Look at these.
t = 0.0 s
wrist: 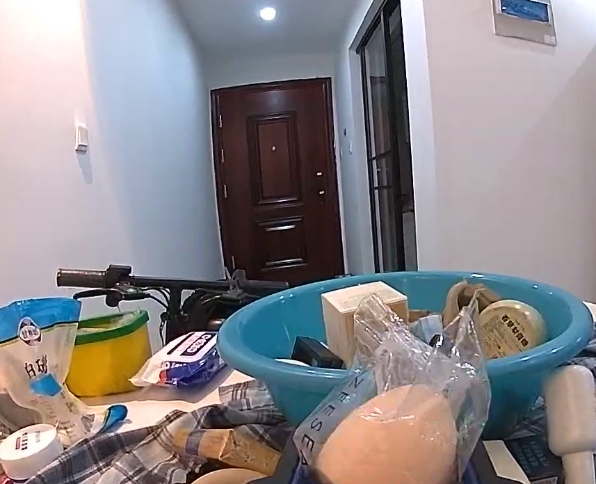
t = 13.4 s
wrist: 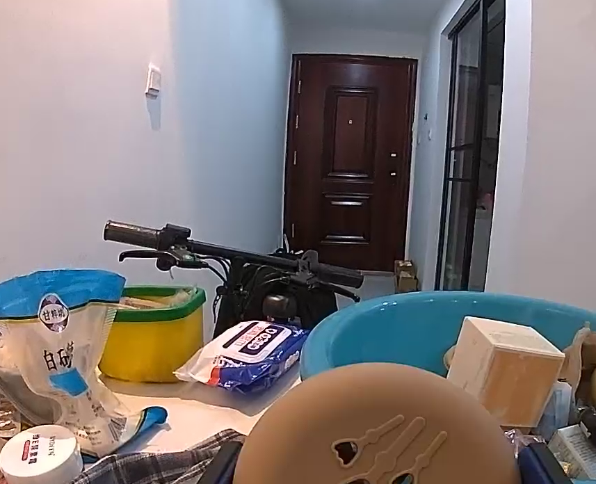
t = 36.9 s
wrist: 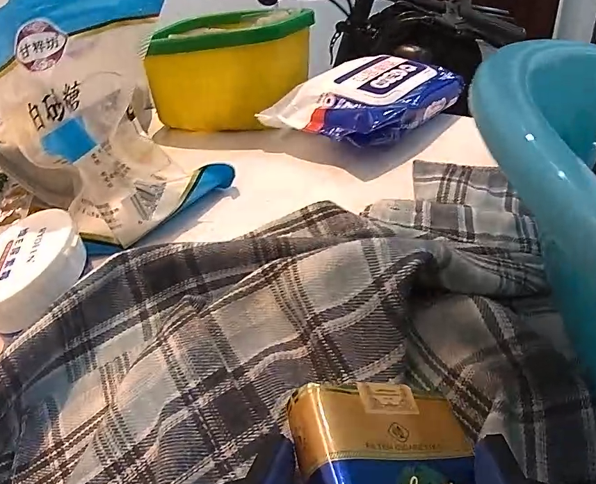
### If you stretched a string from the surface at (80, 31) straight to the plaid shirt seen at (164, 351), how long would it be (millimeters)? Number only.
165

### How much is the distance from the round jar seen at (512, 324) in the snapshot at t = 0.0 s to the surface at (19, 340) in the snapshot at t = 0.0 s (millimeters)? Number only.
466

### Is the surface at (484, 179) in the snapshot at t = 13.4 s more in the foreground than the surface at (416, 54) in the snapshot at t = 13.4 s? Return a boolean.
true

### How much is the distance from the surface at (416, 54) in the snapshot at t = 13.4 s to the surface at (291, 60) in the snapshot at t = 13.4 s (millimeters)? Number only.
1193

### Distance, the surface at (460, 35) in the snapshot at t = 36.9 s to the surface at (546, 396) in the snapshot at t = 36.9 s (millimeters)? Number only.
536

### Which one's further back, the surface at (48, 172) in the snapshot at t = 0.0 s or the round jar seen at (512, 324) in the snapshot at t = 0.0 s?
surface at (48, 172) in the snapshot at t = 0.0 s

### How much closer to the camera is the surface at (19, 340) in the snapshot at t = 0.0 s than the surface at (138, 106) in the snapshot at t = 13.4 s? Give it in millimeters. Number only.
839

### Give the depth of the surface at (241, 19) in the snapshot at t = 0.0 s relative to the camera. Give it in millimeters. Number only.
3136

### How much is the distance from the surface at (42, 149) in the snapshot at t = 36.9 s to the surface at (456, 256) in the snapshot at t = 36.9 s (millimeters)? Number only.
214

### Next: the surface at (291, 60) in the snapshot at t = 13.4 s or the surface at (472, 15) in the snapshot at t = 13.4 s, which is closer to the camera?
surface at (472, 15) in the snapshot at t = 13.4 s

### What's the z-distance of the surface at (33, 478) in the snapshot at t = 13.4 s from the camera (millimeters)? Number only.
217

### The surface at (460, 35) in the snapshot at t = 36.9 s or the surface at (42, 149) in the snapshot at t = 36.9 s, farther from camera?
surface at (460, 35) in the snapshot at t = 36.9 s

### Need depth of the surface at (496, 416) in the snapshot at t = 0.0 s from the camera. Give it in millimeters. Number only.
259

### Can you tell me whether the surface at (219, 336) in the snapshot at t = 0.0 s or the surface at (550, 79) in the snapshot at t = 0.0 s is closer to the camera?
surface at (219, 336) in the snapshot at t = 0.0 s

